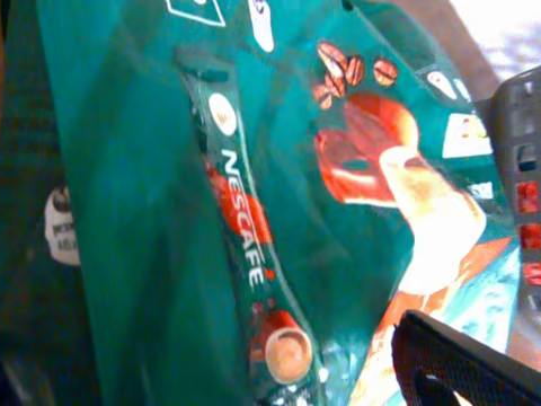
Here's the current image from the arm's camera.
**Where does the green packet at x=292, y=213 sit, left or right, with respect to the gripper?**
right

